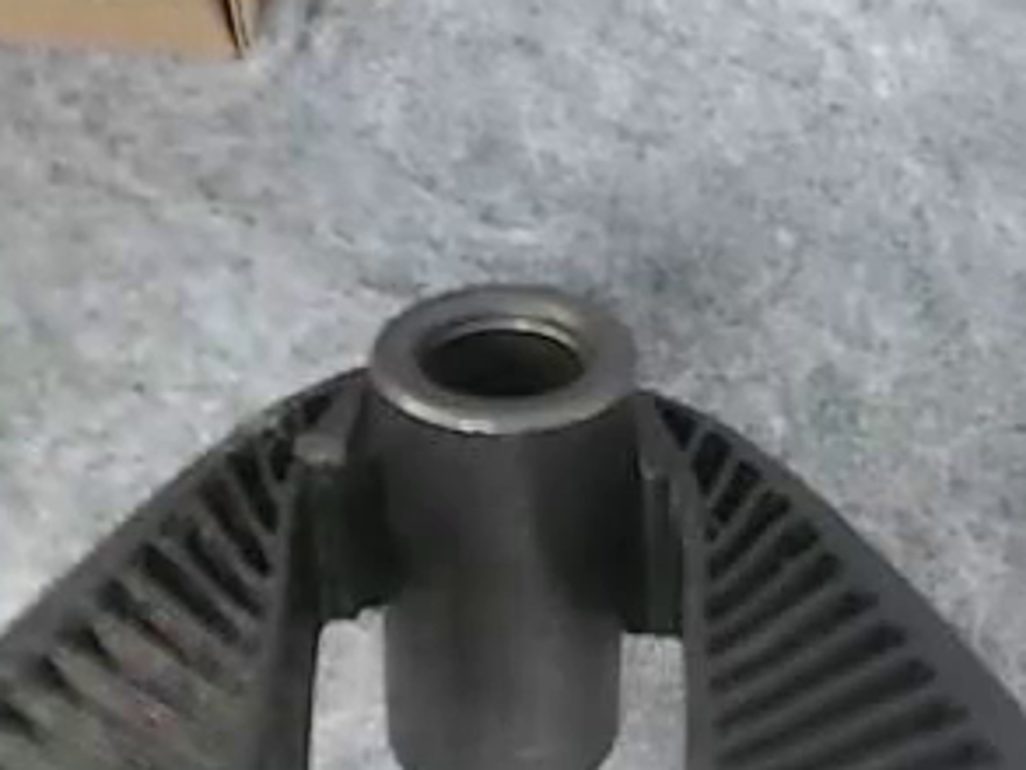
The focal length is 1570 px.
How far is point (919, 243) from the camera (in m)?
0.160
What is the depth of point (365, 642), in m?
0.147
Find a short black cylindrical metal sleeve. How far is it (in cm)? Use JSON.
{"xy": [495, 425], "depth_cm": 11.1}
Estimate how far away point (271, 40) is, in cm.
16.1
